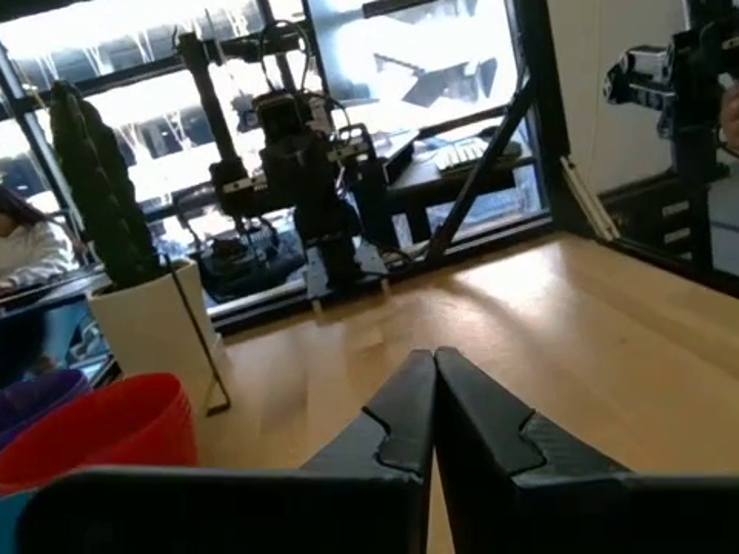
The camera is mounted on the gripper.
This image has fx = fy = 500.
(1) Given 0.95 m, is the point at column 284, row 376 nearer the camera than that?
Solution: yes
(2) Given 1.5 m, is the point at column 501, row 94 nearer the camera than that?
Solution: no
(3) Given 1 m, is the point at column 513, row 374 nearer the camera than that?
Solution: yes
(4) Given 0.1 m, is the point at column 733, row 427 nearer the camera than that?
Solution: no
